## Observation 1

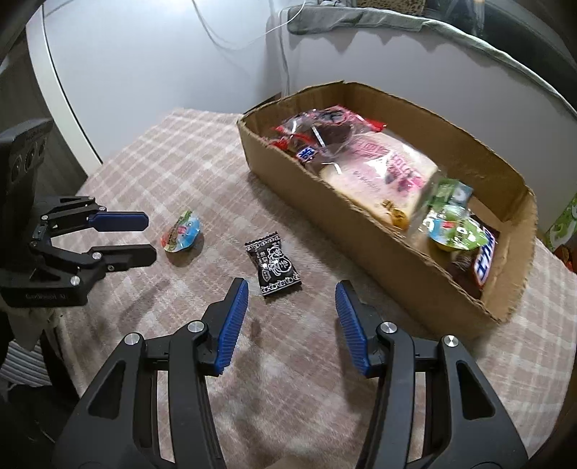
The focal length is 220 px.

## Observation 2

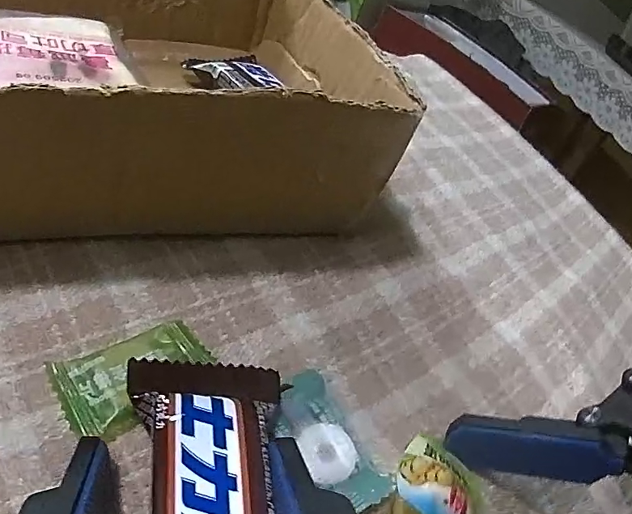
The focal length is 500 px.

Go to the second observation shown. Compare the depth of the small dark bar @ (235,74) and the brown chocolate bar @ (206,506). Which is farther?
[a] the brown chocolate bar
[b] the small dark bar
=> [b] the small dark bar
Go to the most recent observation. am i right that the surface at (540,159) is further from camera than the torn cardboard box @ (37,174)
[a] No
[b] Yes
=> [b] Yes
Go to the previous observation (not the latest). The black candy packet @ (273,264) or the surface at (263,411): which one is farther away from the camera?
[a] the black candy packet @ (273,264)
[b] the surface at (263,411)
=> [a] the black candy packet @ (273,264)
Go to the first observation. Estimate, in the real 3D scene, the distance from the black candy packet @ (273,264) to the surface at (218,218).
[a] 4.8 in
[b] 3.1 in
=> [b] 3.1 in
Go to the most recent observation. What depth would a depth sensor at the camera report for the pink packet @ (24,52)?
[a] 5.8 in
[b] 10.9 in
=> [a] 5.8 in
